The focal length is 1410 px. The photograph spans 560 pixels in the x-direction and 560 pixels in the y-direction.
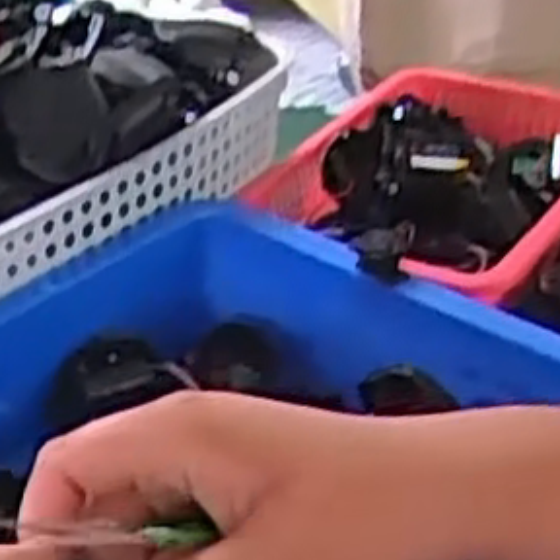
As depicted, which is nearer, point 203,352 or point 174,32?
point 203,352

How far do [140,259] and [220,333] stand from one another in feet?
0.204

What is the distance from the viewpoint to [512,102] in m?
0.933

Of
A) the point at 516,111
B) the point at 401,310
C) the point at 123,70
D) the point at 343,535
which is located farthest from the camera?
the point at 516,111

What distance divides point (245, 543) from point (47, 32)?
17.07 inches

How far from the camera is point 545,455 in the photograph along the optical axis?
1.329ft

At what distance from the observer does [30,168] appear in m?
0.686

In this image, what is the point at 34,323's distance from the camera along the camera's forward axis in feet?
2.130

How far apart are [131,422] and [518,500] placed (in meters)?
0.111

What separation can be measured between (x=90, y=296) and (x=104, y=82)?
11.7 cm

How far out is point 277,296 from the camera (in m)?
0.704

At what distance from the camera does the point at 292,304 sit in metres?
0.701

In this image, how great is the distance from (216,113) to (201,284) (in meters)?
0.110

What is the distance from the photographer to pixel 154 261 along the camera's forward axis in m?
0.685

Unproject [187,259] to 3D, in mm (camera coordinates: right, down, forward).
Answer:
(-45, -10, 692)

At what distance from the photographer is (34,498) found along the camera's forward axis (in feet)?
1.282

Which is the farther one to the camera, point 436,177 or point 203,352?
point 436,177

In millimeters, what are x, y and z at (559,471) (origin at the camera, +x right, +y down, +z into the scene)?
(80, 55, 402)

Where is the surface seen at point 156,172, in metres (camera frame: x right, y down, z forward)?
(-0.063, -0.054, 0.722)

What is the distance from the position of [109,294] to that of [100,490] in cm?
28.6

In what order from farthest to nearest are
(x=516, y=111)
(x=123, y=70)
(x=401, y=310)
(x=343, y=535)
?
(x=516, y=111) > (x=123, y=70) > (x=401, y=310) > (x=343, y=535)

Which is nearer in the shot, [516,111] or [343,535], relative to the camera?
[343,535]

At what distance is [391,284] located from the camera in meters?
0.674
